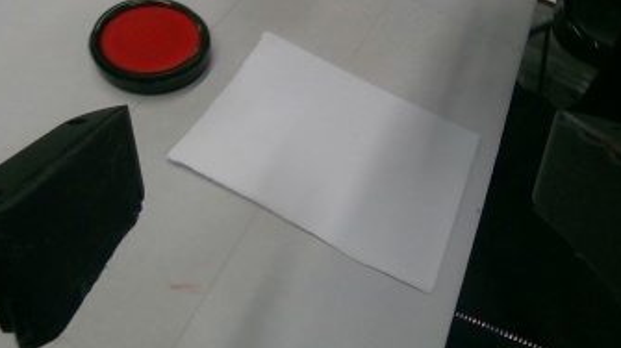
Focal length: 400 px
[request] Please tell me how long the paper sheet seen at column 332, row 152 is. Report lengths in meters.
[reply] 0.151 m
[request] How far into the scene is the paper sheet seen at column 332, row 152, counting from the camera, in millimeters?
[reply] 229 mm
